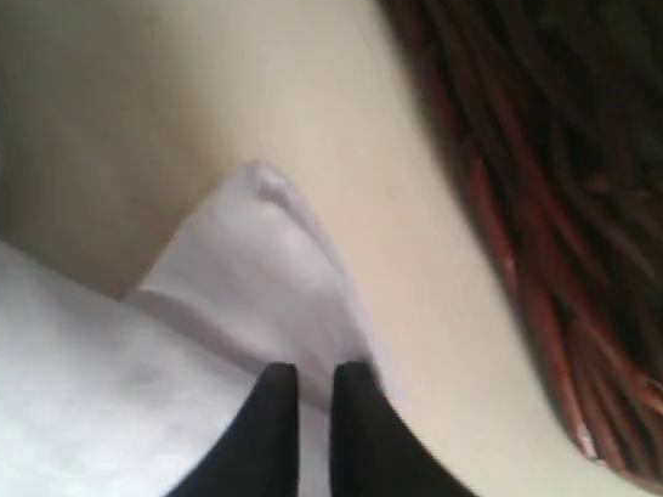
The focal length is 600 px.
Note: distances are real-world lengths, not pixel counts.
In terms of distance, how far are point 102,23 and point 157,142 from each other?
0.03 m

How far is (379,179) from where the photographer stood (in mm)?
158

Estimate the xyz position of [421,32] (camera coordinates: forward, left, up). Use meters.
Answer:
(0.148, -0.022, 0.053)

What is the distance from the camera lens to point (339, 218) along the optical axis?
0.506 ft

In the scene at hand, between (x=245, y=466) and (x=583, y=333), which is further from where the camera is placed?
(x=583, y=333)

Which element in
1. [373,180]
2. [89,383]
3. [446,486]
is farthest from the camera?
[373,180]

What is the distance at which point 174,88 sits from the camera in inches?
5.66

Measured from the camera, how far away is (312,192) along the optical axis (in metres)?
0.15

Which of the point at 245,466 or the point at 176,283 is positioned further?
the point at 176,283

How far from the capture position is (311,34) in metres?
0.15

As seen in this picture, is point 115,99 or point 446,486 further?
point 115,99

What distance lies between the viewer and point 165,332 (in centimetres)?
13.4

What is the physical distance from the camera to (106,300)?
0.433 feet

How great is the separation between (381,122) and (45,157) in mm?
83

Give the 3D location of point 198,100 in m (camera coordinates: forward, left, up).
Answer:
(0.145, 0.032, 0.036)

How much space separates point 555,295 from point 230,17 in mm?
106

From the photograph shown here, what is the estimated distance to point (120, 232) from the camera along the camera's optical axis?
0.455 feet

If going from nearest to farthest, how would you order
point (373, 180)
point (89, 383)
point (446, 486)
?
point (446, 486), point (89, 383), point (373, 180)

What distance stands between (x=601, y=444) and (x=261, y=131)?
0.396ft

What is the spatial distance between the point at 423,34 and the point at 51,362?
4.46 inches

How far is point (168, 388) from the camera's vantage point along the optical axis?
0.13 metres

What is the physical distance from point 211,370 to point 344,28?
0.09 m

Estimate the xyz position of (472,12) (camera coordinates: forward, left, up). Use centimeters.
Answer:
(12.9, -3.0, 5.0)
